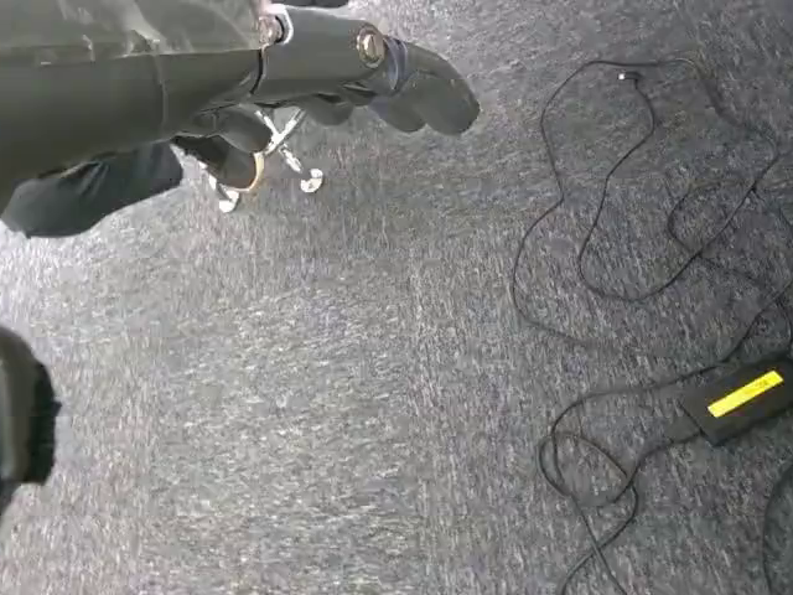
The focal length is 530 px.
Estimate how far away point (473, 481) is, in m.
0.677
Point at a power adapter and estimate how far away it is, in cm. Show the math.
Pixel: (741, 396)
Edges: (735, 372), (759, 422)
Size in the image = sqrt((759 - 735)^2 + (422 - 372)^2) = 55 px
Actual size: about 5.4 cm
Distance from the camera = focal length * actual size / size in the image = 530 * 5.4 / 55 = 52.0 cm
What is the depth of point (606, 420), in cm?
63.1
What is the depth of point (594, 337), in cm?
67.4
